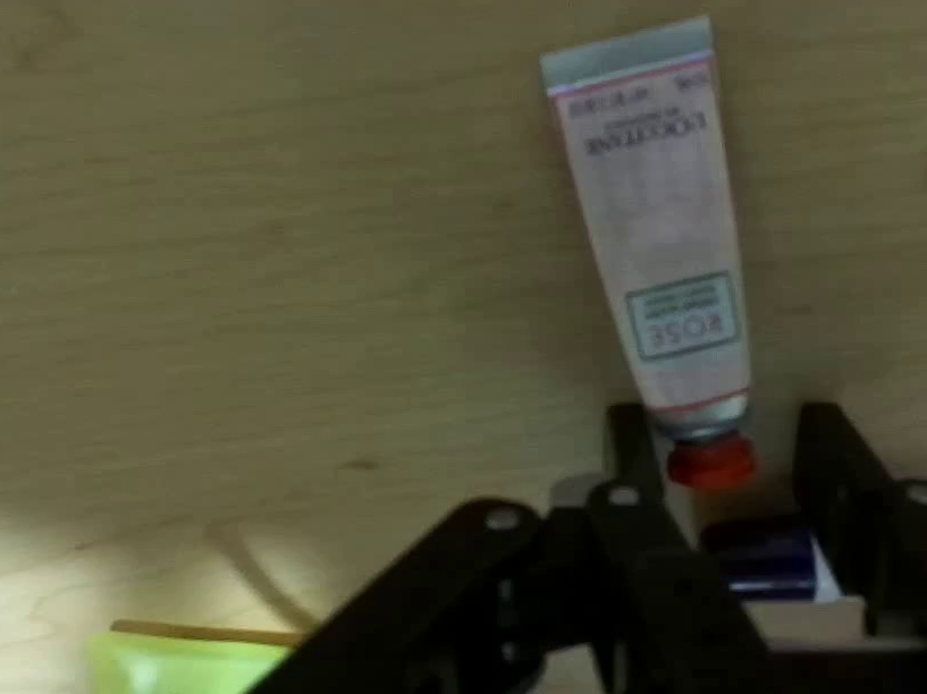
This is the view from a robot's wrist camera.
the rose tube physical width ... 2.5 cm
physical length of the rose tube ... 8.7 cm
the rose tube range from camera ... 15.0 cm
